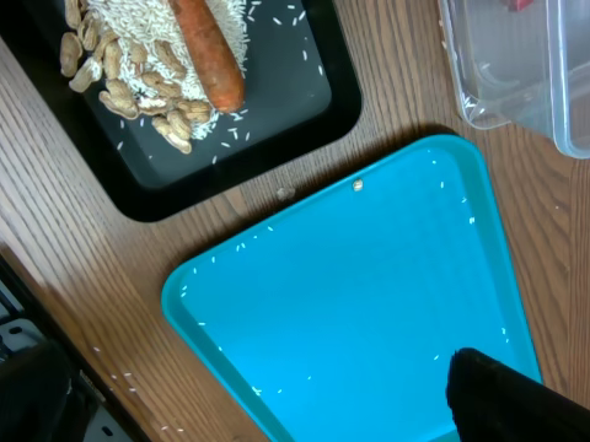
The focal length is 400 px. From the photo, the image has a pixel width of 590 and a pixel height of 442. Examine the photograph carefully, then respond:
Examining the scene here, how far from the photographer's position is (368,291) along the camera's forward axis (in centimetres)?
39.4

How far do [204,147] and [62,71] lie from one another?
10.8 cm

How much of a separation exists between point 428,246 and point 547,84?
0.181m

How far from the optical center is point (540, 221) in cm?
39.9

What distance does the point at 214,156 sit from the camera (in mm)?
305

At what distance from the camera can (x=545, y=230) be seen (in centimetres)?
40.5

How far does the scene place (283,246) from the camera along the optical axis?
35.2cm

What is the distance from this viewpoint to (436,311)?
16.66 inches

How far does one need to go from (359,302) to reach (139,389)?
243 millimetres

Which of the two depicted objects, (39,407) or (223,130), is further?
(223,130)

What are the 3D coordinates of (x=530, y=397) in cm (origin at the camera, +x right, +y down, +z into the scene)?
(4.1, 3.1, 7.3)

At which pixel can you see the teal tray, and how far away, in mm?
(381, 295), 399 mm

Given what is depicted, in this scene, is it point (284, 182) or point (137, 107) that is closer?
point (137, 107)

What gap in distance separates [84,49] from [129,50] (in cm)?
3.1

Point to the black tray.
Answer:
[271,135]

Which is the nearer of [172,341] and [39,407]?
[39,407]

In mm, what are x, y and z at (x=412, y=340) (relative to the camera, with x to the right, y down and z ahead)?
(124, 128, 436)

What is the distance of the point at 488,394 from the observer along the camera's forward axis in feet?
0.273

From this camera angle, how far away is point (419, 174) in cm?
34.7
